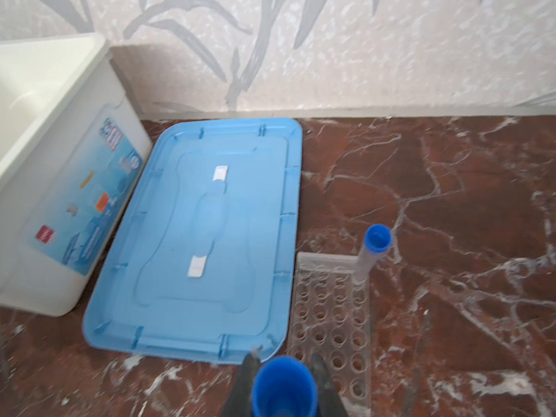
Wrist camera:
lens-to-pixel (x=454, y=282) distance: 31 centimeters.
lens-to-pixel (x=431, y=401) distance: 27 centimeters.
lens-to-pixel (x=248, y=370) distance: 8 centimeters.
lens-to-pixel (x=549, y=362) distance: 27 centimeters.
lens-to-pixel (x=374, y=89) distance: 47 centimeters.
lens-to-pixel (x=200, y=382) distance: 31 centimeters.
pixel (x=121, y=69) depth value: 52 centimeters.
